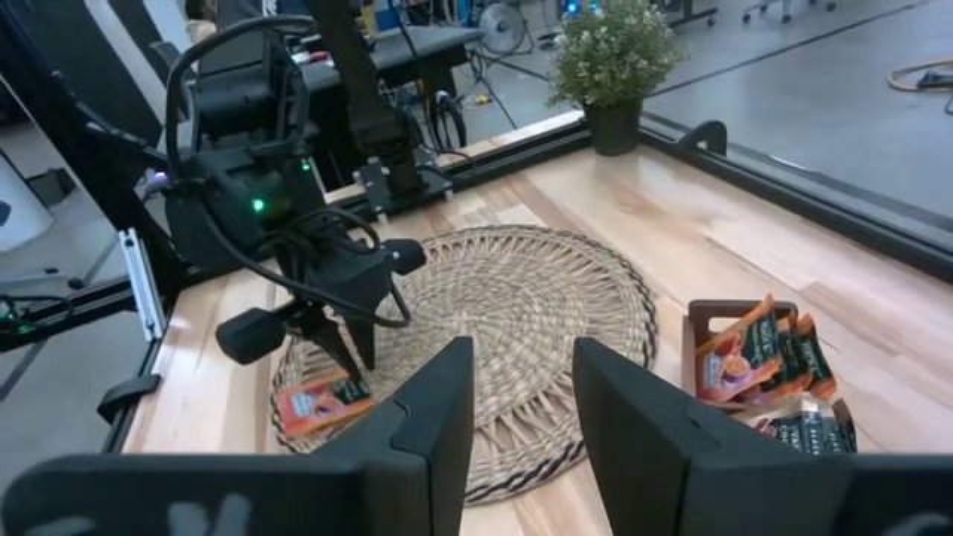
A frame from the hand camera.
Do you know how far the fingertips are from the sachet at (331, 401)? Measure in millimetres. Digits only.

364

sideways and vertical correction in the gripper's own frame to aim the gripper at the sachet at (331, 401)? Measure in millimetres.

142 left, 204 down

